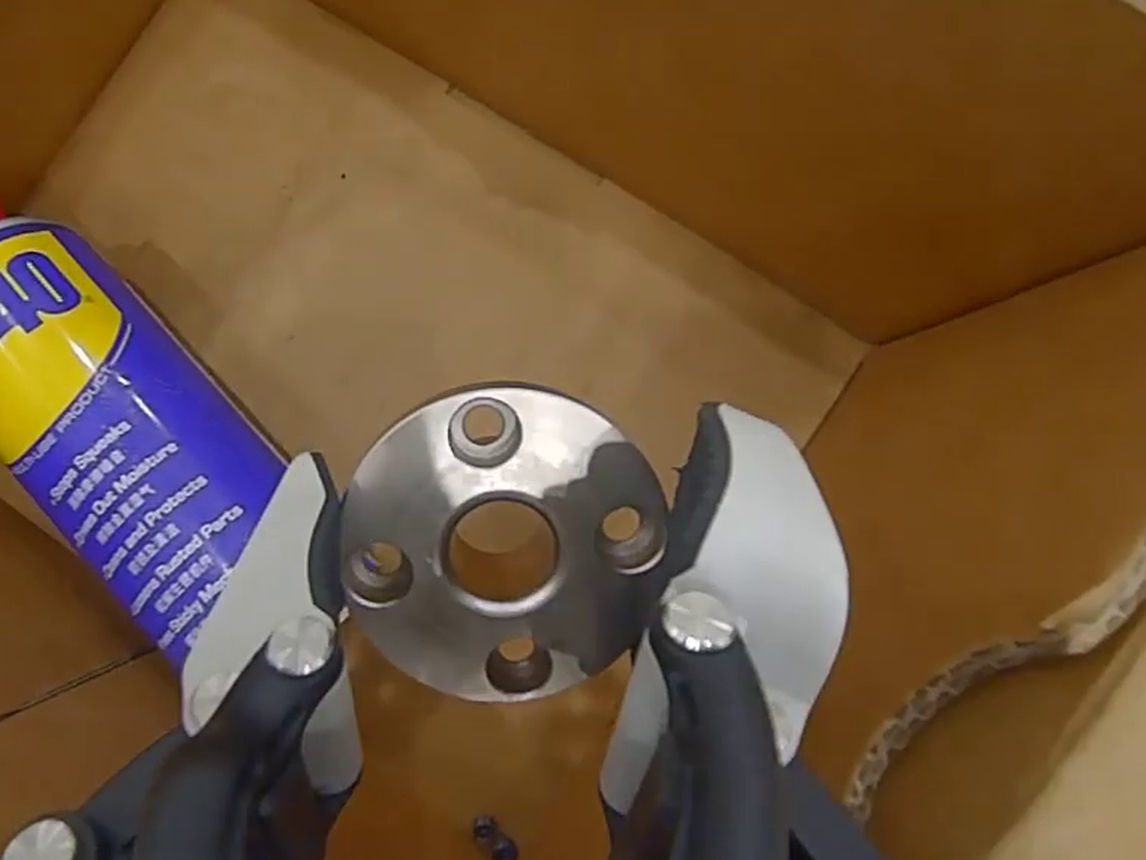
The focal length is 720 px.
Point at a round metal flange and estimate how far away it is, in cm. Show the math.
Pixel: (538, 450)
Endpoints: (503, 385), (503, 700)
Apparent size = 700 − 385 = 315 px
Real size ≈ 5.2 cm
Depth = focal length × real size ÷ apparent size = 720 × 5.2 ÷ 315 = 11.9 cm
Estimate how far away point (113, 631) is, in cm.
22.7
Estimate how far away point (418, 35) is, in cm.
23.7
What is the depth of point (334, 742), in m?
0.093
